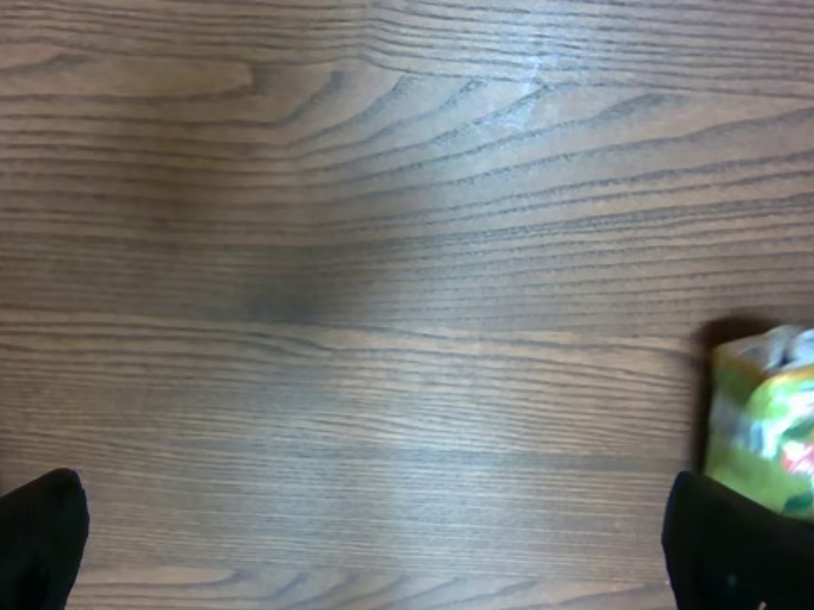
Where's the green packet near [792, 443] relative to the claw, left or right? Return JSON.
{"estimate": "right"}
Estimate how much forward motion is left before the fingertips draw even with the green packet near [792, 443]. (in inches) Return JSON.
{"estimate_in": 5.5}
